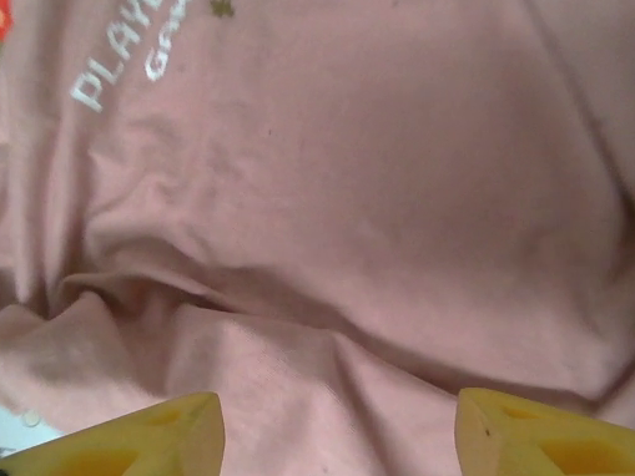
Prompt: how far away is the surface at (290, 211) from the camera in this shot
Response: Close to 19.5 cm.

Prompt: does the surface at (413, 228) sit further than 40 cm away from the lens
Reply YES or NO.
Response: NO.

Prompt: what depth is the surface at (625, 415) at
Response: It's about 16.1 cm away.

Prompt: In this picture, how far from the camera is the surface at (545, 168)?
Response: The camera is 17.3 cm from the surface at (545, 168).

